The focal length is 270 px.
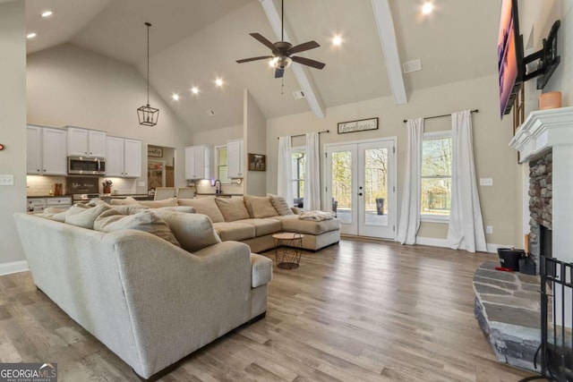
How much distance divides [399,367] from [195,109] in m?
8.38

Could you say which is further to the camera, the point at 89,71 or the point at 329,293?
the point at 89,71

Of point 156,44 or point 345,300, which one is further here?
point 156,44

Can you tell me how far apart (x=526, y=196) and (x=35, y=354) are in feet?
16.6

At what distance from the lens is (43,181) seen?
619 cm

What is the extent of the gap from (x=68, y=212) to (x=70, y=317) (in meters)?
0.90

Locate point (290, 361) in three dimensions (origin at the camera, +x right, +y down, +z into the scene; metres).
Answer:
(0.03, 1.09, 1.73)

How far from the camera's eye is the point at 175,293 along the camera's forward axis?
5.26 feet

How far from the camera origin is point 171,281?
1573 mm

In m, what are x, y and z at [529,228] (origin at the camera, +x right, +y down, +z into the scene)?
(2.90, 0.45, 3.25)

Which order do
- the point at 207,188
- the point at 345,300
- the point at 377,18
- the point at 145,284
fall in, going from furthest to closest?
the point at 207,188
the point at 377,18
the point at 345,300
the point at 145,284

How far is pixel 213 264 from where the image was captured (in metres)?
1.85

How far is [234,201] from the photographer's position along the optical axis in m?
5.09

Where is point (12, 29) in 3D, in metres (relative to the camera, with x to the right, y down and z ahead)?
(-3.63, -2.13, 3.61)

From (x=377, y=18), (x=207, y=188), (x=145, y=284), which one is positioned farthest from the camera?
(x=207, y=188)

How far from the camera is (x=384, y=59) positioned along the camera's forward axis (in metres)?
5.07

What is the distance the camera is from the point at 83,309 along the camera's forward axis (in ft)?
6.29

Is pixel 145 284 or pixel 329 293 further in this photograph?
pixel 329 293

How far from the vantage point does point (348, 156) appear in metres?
6.30

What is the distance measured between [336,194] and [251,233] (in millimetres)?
2826

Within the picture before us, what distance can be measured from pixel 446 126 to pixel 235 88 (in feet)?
16.7

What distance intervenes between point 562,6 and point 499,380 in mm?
2628

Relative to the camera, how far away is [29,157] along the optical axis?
18.7 ft
